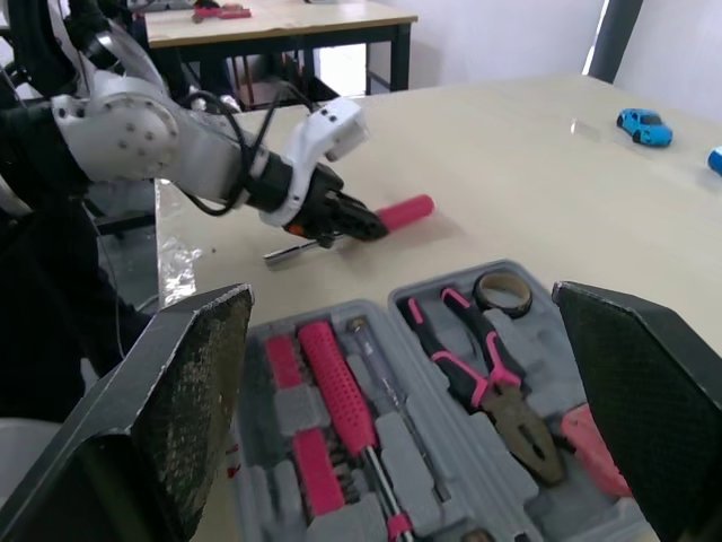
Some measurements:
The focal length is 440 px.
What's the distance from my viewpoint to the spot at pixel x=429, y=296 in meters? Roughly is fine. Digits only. 0.34
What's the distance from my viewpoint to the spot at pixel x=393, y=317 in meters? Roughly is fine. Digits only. 0.32
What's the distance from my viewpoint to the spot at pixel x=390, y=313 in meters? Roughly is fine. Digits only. 0.33
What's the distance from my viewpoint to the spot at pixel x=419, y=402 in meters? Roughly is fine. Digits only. 0.27
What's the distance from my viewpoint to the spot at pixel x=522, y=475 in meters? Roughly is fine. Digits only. 0.23
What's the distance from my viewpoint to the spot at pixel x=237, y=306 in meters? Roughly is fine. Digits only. 0.09
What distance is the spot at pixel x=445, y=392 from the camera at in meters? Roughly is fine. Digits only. 0.27
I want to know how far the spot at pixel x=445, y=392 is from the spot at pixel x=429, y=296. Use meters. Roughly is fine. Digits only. 0.09
